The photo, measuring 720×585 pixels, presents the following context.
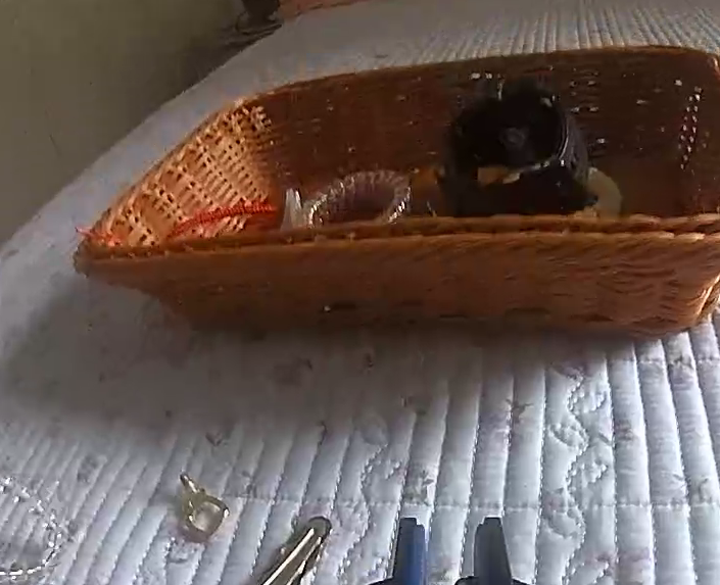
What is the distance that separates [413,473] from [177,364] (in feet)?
0.448

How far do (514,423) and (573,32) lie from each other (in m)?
0.527

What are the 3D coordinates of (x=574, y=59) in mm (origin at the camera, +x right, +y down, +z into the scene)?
(106, -124, 299)

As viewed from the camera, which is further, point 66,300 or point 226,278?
point 66,300

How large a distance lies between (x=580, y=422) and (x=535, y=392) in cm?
2.0

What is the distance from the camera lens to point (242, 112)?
0.374 m

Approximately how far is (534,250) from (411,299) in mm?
64

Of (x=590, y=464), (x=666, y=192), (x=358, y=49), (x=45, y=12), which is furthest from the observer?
(x=45, y=12)

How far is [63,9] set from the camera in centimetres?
133.8

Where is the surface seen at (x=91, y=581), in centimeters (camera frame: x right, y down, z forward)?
(-9.9, 9.6, 19.2)

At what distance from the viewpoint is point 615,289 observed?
0.189m

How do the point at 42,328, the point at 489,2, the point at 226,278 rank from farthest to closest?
the point at 489,2 > the point at 42,328 > the point at 226,278

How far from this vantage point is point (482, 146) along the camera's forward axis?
0.271m

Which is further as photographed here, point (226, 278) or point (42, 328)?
point (42, 328)

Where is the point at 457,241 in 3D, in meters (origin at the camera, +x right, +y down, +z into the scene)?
(0.028, -0.015, 0.182)

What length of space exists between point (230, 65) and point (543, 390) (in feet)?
2.636

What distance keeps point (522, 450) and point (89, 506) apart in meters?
0.166

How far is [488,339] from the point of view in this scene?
0.764ft

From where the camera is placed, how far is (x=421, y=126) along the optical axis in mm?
344

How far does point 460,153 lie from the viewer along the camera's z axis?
0.271 meters

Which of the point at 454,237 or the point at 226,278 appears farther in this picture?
the point at 226,278

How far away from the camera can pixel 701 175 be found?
0.245 m

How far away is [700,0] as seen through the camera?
664 mm
